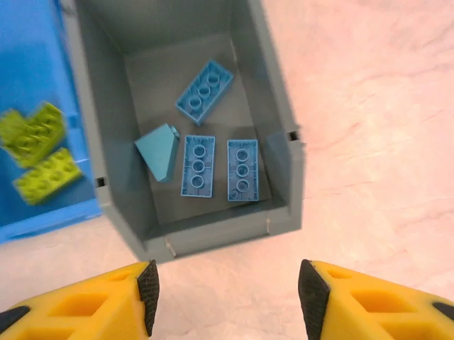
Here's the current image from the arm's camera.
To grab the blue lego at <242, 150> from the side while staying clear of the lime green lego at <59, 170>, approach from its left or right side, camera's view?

right

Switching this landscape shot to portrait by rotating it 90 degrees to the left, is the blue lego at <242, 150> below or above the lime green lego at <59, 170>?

above

